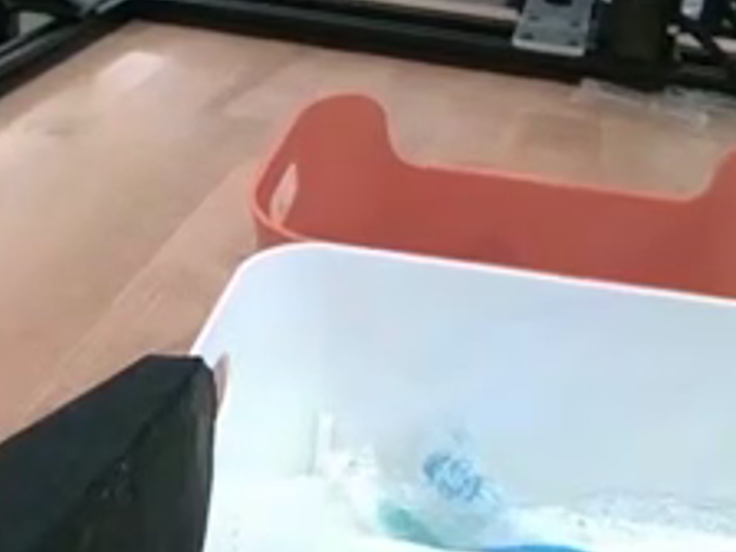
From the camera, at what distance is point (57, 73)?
651mm

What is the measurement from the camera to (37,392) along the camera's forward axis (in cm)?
37.6

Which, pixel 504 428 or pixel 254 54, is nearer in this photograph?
pixel 504 428

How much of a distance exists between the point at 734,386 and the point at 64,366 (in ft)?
0.758

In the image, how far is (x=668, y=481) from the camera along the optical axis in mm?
334

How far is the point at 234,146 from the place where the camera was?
57.6 cm

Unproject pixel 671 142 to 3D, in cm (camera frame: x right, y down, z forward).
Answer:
(18.1, -8.0, 62.8)

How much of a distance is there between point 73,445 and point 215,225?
418mm

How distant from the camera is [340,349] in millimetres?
331

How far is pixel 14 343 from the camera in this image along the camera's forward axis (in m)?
0.401

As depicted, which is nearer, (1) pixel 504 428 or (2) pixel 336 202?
(1) pixel 504 428

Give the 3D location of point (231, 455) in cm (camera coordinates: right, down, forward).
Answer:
(-4.1, 5.3, 32.8)

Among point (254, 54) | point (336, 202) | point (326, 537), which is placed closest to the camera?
point (326, 537)

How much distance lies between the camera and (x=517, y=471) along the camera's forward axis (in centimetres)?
34.1

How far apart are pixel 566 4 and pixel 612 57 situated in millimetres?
111

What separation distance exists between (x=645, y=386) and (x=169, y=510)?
0.826 feet

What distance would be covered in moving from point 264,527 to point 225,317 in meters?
0.065

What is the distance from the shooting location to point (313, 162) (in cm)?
43.3

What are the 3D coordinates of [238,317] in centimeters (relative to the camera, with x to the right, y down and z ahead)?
(-3.7, 1.1, 30.9)

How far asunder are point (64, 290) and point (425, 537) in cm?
19.5

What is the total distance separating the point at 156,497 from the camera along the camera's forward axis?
0.087 metres

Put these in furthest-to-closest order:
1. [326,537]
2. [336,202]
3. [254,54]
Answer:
[254,54], [336,202], [326,537]
